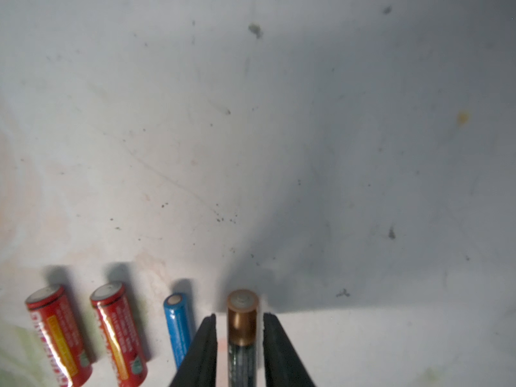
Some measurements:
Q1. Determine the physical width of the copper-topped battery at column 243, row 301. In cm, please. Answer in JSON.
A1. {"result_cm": 1.2}

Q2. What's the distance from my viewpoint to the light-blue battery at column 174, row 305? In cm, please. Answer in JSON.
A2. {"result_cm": 9.6}

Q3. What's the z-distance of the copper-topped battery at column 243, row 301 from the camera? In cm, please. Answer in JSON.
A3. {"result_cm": 9.4}

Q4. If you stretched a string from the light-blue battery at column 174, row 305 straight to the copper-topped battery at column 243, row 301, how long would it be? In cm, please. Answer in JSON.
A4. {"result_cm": 3.0}

